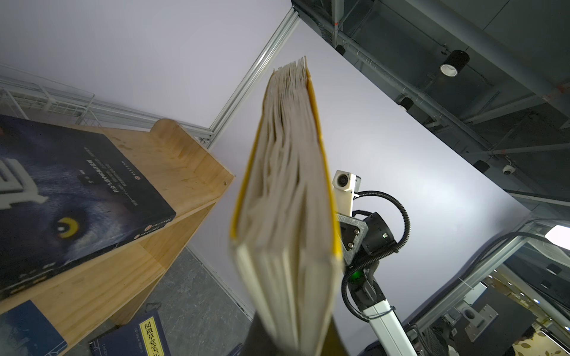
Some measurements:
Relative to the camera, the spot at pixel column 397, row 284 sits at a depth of 73 centimeters.
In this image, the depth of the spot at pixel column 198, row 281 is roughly 75 centimeters.
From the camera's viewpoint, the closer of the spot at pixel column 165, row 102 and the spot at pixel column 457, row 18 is the spot at pixel column 165, row 102.
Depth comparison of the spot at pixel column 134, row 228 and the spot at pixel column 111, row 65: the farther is the spot at pixel column 111, row 65.
